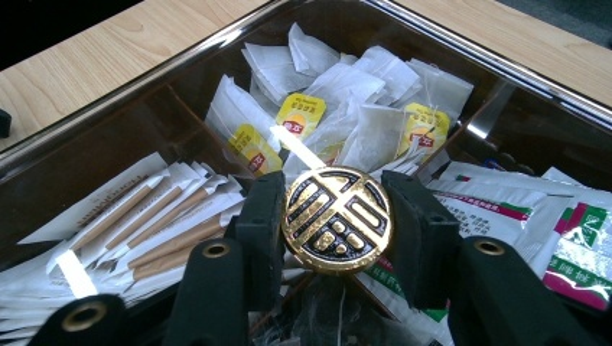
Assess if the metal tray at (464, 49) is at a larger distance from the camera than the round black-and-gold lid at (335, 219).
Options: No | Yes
Yes

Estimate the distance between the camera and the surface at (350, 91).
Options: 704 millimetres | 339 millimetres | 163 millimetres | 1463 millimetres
163 millimetres

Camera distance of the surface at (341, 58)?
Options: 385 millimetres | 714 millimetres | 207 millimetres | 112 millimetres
207 millimetres

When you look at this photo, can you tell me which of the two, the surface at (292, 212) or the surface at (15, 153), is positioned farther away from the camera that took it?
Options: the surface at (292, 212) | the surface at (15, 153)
the surface at (15, 153)

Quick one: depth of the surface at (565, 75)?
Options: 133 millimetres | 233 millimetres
233 millimetres

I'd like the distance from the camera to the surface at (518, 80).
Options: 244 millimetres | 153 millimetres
153 millimetres

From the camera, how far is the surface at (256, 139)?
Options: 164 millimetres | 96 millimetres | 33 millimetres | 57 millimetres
164 millimetres

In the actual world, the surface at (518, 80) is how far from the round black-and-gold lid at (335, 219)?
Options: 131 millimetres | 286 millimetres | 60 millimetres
131 millimetres

